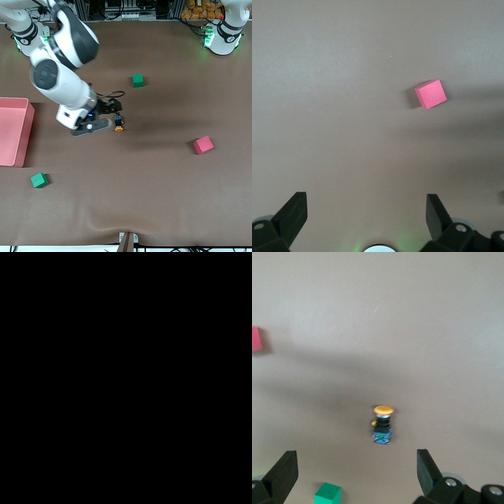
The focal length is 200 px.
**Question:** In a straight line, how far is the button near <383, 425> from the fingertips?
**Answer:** roughly 0.272 m

